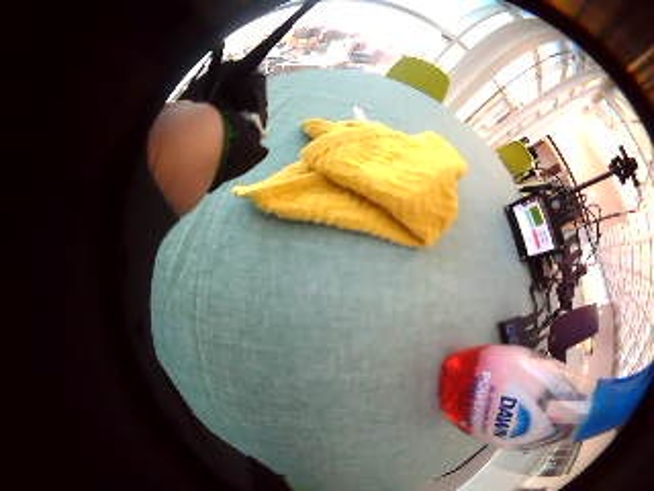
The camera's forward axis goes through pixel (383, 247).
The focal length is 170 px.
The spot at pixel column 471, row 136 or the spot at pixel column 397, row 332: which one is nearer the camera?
spot at pixel column 397, row 332
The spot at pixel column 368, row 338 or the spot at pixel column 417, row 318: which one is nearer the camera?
spot at pixel column 368, row 338
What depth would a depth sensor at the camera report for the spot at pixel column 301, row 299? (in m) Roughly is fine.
0.11
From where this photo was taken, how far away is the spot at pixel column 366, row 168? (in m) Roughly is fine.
0.13
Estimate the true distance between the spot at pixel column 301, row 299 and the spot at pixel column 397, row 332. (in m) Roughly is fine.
0.08
